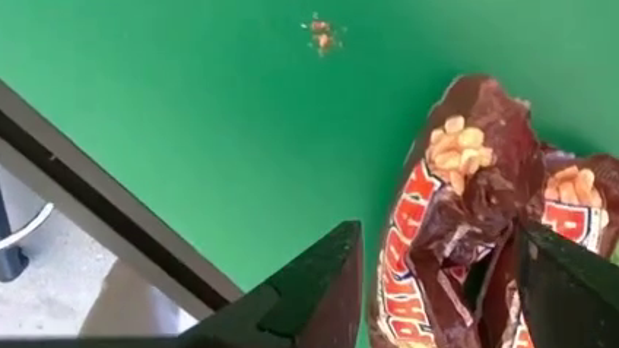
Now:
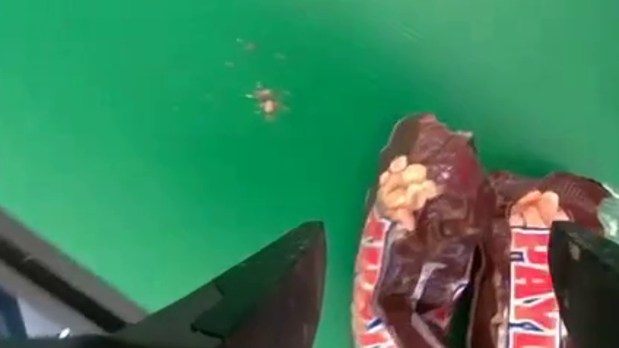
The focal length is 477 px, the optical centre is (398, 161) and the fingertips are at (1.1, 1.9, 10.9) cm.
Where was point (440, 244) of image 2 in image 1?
[483, 211]
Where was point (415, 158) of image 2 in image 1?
[473, 122]
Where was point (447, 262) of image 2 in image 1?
[483, 227]
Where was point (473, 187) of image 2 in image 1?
[524, 159]
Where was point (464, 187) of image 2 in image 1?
[518, 159]
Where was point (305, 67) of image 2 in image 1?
[367, 5]
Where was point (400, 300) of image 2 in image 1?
[430, 255]
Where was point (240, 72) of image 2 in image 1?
out of view
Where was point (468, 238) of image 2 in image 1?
[510, 209]
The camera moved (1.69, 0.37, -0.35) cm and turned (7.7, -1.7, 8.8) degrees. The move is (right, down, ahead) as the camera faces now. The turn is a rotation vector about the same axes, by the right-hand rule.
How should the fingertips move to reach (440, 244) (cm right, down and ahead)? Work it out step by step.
Match in image 1: (483, 211)
Lens distortion: small
With the camera's turn undone = (483, 211) rotated by (-7.7, 1.7, -8.8) degrees = (512, 262)
Shift in x = 512 − 440 = 72 px
Pixels from centre = 512 − 398 = 114 px
Depth = (focal length × move right − pixels from centre × move ahead) / shift = (477 × 1.69 − 114 × (-0.35)) / 72 = (806.13 − (-39.9)) / 72 = 846.03 / 72 = 11.8 cm
Right of the camera = (x − centre x) × depth / focal length = (440 − 398) × 11.8 / 477 = 1.0 cm
Down from the camera = (y − centre y) × depth / focal length = (244 − 161) × 11.8 / 477 = 2.1 cm
From the fingertips = (right, down, depth) − fingertips = (1.0, 2.1, 11.8) − (1.1, 1.9, 10.9) = (-0.1, 0.2, 0.9) cm
Between the fingers? maybe
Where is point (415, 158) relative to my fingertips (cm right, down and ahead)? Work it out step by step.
Match in image 1: (473, 122)
Lens distortion: small
With the camera's turn undone = (473, 122) rotated by (-7.7, 1.7, -8.8) degrees = (485, 174)
Shift in x = 485 − 415 = 70 px
Pixels from centre = 485 − 398 = 87 px
Depth = (focal length × move right − pixels from centre × move ahead) / shift = (477 × 1.69 − 87 × (-0.35)) / 70 = (806.13 − (-30.45)) / 70 = 836.58 / 70 = 12.0 cm
Right of the camera = (x − centre x) × depth / focal length = (415 − 398) × 12.0 / 477 = 0.4 cm
Down from the camera = (y − centre y) × depth / focal length = (158 − 161) × 12.0 / 477 = -0.1 cm
From the fingertips = (right, down, depth) − fingertips = (0.4, -0.1, 12.0) − (1.1, 1.9, 10.9) = (-0.7, -2.0, 1.1) cm
Between the fingers? no
